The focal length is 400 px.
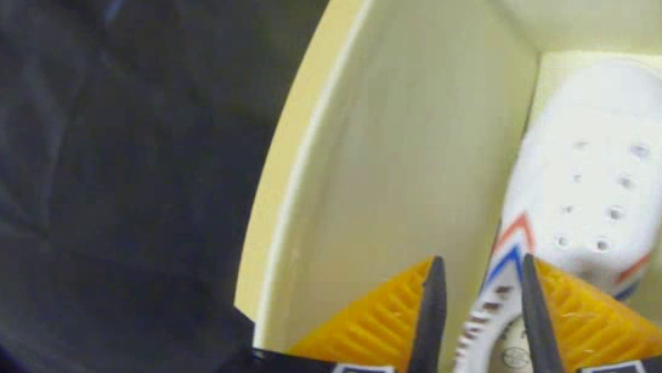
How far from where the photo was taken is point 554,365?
0.08 metres

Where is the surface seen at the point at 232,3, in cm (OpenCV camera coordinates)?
(-18.0, -30.7, 56.1)

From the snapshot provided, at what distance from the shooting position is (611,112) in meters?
0.15

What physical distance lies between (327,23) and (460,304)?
434mm

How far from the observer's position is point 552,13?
17.4cm

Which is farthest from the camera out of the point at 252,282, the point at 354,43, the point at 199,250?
the point at 199,250

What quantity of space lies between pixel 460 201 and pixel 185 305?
24.46 inches

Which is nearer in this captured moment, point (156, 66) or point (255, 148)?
point (156, 66)

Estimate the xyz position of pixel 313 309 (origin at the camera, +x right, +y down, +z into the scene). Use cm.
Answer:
(-1.1, 5.6, 15.6)

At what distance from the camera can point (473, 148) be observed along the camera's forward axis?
0.20 metres

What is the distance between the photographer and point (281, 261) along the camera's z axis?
145mm

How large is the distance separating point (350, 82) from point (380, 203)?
59mm

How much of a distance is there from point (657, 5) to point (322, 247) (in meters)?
0.20

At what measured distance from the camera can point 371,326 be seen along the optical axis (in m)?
0.11

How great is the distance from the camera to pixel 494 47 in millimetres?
190

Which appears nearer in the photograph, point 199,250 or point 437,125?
point 437,125

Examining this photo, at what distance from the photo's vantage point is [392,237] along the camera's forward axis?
17.7cm

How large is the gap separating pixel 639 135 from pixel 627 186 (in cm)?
3.1

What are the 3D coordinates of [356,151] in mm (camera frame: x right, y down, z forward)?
(10, -15, 154)

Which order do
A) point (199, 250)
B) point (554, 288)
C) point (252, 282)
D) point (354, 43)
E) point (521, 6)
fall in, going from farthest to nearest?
point (199, 250)
point (252, 282)
point (521, 6)
point (354, 43)
point (554, 288)

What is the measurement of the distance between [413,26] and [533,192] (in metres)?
0.11

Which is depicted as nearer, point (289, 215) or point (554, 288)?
point (554, 288)

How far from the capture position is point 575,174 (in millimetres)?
160
